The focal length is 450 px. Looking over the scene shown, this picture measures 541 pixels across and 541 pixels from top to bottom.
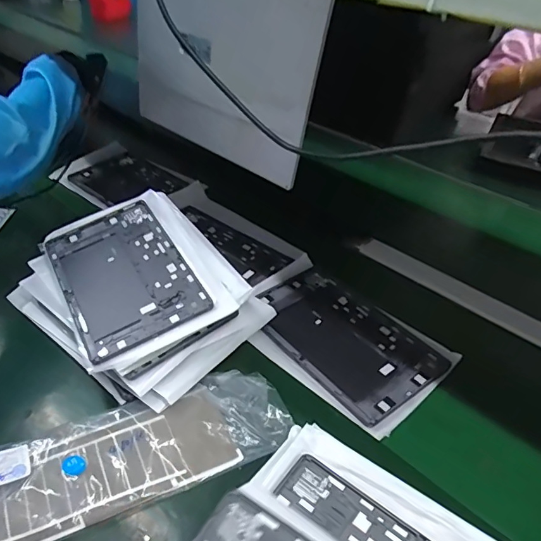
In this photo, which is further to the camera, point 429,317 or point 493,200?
point 493,200

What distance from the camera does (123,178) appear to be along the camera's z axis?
0.97 meters

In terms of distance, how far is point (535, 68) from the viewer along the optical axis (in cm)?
109.8

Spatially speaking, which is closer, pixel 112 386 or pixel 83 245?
pixel 112 386

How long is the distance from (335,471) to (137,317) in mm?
293

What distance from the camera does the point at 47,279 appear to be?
0.63m

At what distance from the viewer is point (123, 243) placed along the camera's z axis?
65.2cm

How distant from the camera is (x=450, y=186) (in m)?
1.23

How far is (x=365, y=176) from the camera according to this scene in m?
1.26

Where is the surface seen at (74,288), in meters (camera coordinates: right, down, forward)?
(-0.272, 0.025, 0.598)

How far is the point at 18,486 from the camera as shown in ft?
1.38

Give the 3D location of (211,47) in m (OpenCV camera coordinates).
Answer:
(-0.100, -0.346, 0.775)

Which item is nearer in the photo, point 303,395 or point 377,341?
point 303,395

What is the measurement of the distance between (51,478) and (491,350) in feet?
2.19

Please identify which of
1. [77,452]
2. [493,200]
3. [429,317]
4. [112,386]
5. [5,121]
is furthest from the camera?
[493,200]

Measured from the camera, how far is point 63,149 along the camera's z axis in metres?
0.76

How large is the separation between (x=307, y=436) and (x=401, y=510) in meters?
0.11

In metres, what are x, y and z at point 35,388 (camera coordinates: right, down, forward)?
(-0.379, 0.189, 0.663)

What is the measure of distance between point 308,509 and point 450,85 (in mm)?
1097

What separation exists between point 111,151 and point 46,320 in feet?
1.68

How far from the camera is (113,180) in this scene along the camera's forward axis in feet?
3.15

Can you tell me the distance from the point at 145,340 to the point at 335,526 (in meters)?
0.29

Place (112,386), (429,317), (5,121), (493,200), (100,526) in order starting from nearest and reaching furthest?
(100,526), (112,386), (5,121), (429,317), (493,200)
